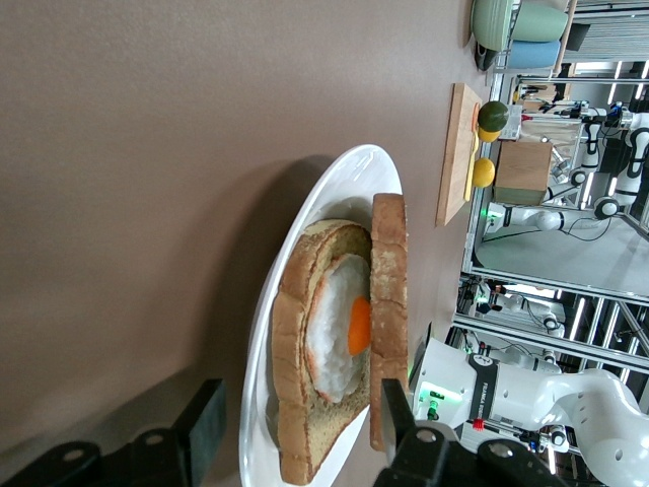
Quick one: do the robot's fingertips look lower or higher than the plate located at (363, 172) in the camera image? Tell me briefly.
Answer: The robot's fingertips are lower in the camera image.
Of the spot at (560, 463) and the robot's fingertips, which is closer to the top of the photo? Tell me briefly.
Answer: The robot's fingertips are closer to the top edge than the spot at (560, 463).
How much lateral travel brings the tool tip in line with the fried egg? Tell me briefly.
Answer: Approximately 1.7 centimeters to the right.
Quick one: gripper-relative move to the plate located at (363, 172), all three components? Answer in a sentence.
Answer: Head 3.1 centimeters to the right, 10.0 centimeters up and 7.9 centimeters forward.
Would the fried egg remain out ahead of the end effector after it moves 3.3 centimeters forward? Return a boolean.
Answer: True
